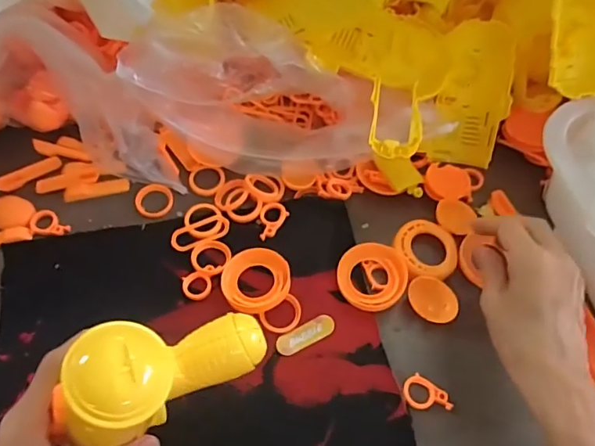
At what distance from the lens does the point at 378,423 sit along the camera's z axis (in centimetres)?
37.3

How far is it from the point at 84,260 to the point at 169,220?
0.08 metres

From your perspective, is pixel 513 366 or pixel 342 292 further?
pixel 342 292

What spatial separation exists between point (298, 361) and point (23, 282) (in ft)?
0.81

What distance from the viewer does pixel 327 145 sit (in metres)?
0.46

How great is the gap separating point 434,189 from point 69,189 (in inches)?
13.69

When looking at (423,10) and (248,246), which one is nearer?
(248,246)

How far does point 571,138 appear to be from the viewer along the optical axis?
43.2cm

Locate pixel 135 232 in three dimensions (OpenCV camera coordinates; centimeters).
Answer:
(-14.9, 0.9, 44.0)

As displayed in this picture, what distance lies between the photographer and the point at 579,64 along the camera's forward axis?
436 mm

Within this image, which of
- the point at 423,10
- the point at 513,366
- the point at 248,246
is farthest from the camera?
the point at 423,10

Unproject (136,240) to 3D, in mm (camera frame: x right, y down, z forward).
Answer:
(-147, 16, 437)

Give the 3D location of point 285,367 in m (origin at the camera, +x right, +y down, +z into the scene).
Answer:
(-0.010, 0.116, 0.390)

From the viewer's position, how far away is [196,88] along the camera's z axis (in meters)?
0.41

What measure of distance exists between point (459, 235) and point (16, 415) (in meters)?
0.37

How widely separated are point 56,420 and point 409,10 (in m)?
0.48

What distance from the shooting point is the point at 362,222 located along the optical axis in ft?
1.51

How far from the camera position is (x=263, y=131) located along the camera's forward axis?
49.7cm

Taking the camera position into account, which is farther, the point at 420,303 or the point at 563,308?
the point at 420,303

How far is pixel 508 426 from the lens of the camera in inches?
14.66

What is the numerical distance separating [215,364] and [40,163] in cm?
31.5

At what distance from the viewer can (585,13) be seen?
1.377ft

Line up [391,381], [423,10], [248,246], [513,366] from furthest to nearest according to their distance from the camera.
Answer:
1. [423,10]
2. [248,246]
3. [391,381]
4. [513,366]
